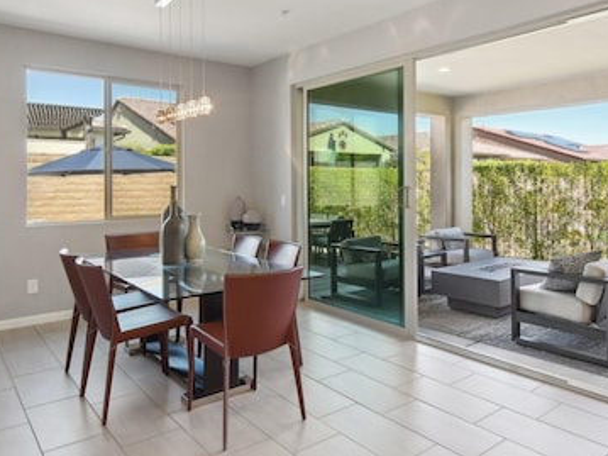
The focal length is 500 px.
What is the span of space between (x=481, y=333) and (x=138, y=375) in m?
2.72

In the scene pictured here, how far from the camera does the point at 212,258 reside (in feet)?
12.8

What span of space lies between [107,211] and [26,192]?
73cm

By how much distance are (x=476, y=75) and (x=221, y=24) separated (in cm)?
349

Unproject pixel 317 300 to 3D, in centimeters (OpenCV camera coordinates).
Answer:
(17, 74, 535)

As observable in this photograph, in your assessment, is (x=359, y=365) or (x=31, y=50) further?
(x=31, y=50)

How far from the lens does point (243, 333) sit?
8.87 ft

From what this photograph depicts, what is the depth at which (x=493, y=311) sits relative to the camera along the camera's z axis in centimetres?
471

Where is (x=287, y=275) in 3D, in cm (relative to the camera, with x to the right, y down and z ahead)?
(-8, 24, 269)

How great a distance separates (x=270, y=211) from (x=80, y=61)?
2.43m

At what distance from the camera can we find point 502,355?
3725 millimetres

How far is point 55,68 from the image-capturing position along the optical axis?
4930mm

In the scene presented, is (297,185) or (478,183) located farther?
(478,183)

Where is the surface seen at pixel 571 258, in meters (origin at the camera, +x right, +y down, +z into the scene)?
(2.08, 0.23, 3.73)

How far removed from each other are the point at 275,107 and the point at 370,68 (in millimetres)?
1557

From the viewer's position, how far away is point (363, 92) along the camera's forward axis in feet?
14.9

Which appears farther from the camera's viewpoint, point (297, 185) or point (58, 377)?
point (297, 185)

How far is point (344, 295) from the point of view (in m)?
4.95

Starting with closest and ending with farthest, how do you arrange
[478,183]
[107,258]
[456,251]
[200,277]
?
1. [200,277]
2. [107,258]
3. [456,251]
4. [478,183]

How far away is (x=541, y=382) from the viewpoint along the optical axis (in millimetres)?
3190

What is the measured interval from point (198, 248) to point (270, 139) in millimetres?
2317

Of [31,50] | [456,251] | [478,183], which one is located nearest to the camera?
[31,50]

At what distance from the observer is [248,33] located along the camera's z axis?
15.3ft
